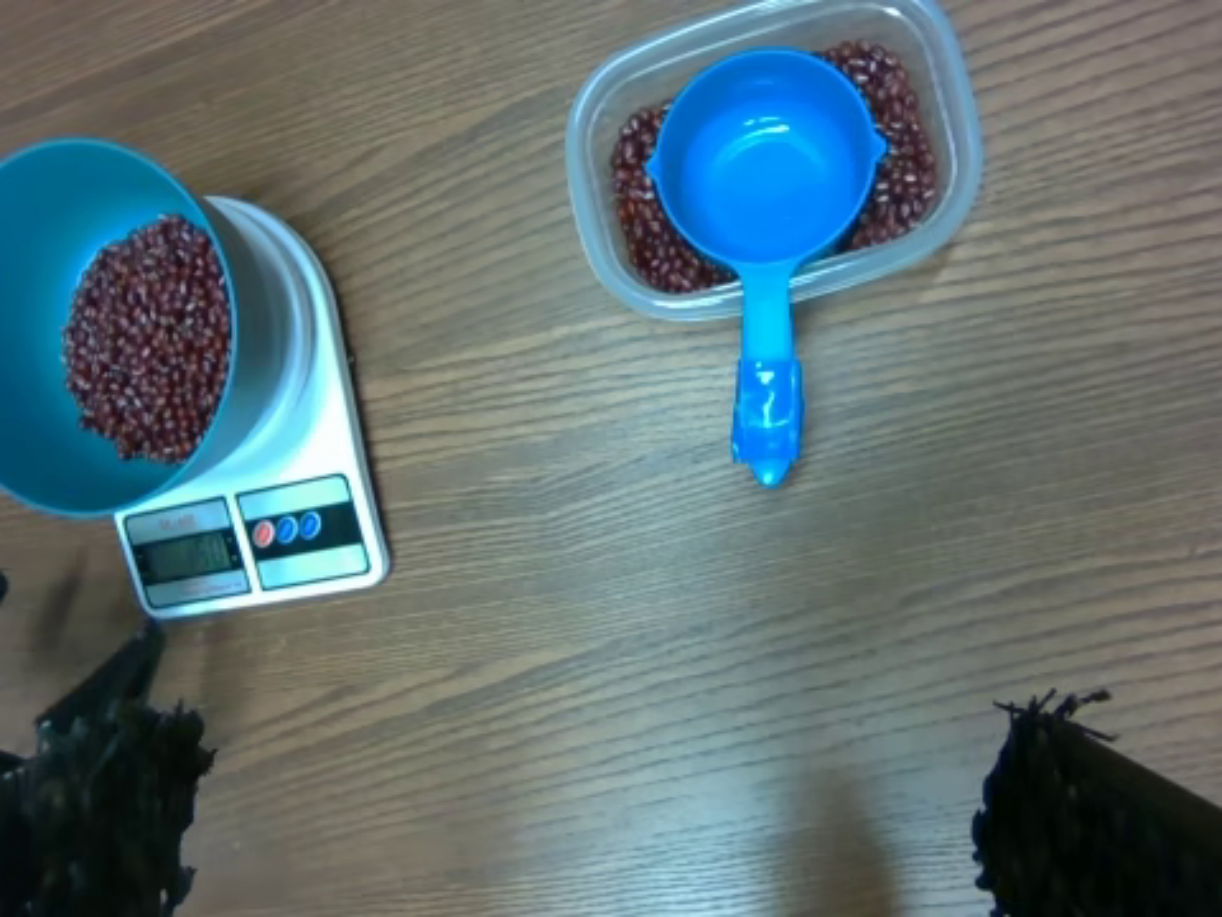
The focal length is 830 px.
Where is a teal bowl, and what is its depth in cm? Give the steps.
Position in the image: (72, 192)
Endpoints: (9, 159), (172, 484)
Span in pixels = sqrt((172 - 9)^2 + (484 - 159)^2) = 364 px
Real span: about 16.4 cm
Distance from the camera = focal length * real span / span in pixels = 830 * 16.4 / 364 = 37.4 cm
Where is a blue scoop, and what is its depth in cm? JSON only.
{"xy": [762, 166], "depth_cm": 37.0}
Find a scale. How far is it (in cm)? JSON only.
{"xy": [258, 536], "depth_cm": 44.5}
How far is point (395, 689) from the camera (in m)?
0.453
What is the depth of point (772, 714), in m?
0.410
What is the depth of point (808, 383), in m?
0.399
